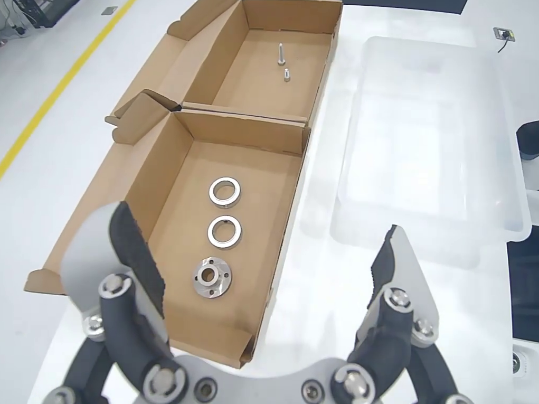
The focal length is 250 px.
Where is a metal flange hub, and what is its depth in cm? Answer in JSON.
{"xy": [211, 278], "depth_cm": 35.9}
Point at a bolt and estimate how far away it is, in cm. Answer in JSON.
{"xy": [281, 56], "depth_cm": 50.3}
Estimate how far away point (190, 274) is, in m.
0.36
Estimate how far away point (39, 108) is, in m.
1.64
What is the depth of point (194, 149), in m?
0.45
